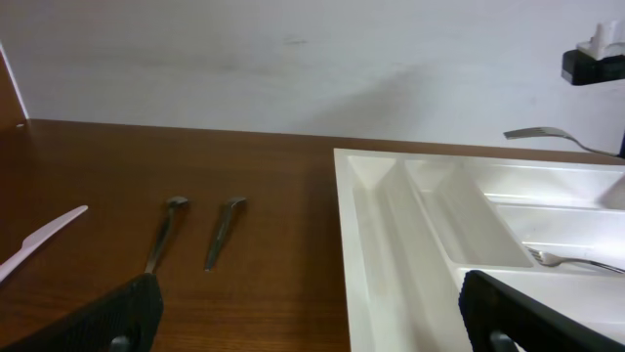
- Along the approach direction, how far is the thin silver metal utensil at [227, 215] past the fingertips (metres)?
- 0.261 m
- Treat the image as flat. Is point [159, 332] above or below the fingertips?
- below
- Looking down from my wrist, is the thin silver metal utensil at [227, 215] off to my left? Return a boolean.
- true
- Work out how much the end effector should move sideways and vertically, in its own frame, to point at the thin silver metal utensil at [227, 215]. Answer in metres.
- left by 0.108 m and down by 0.144 m
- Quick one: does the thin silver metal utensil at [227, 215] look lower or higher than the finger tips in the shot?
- higher
